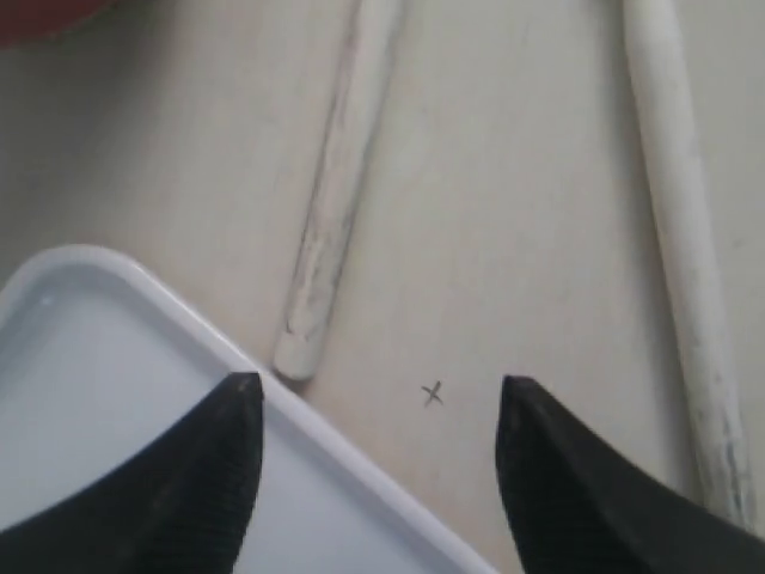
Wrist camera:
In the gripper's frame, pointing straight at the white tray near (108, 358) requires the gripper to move down.
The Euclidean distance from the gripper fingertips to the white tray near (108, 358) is 13.0 cm.
